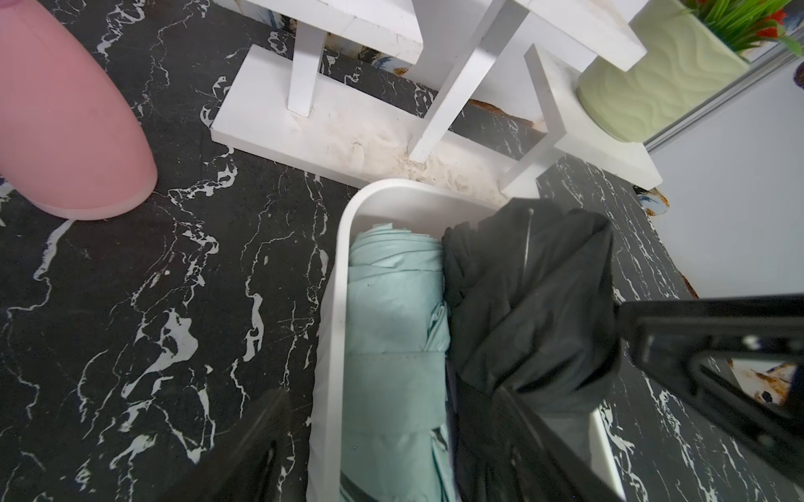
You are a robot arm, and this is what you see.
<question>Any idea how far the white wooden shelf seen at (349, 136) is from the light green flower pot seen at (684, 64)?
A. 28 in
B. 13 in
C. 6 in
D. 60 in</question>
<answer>B. 13 in</answer>
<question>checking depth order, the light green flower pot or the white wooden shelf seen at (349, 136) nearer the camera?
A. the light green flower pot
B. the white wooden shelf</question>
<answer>A. the light green flower pot</answer>
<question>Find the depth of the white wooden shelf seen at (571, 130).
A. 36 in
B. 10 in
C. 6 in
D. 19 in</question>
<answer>B. 10 in</answer>
